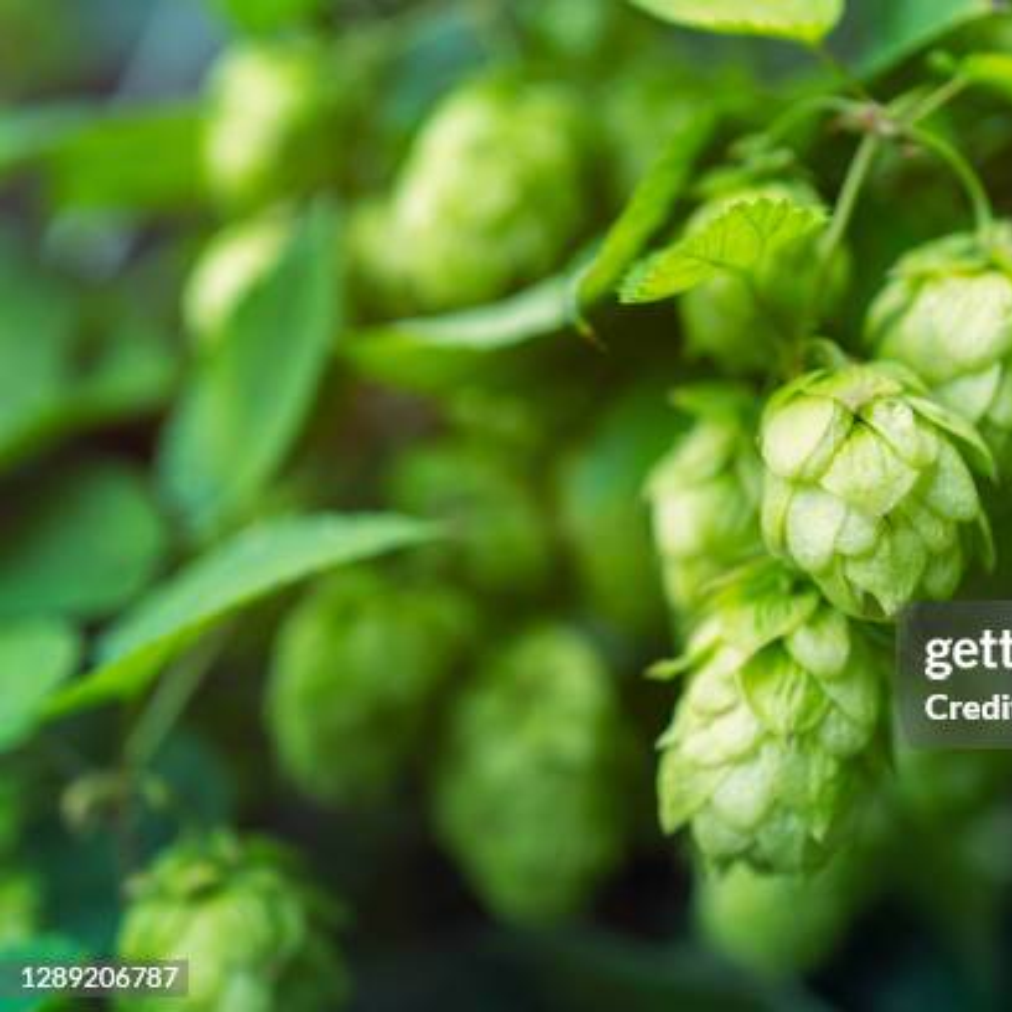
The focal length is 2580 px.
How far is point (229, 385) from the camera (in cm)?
44.8
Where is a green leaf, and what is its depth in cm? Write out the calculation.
Pixel: (226, 594)
Edge pixels: (48, 708), (410, 519)
Apparent size = √((410 − 48)² + (708 − 519)²) = 408 px
True size ≈ 6.0 cm
Depth = focal length × true size / apparent size = 2580 × 6.0 / 408 = 37.9 cm
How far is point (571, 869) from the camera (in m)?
0.425
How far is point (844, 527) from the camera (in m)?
0.310
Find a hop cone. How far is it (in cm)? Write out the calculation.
Pixel: (772, 725)
Edge pixels: (755, 866), (787, 569)
Apparent size = √((787 − 755)² + (866 − 569)²) = 299 px
True size ≈ 3.8 cm
Depth = focal length × true size / apparent size = 2580 × 3.8 / 299 = 32.8 cm
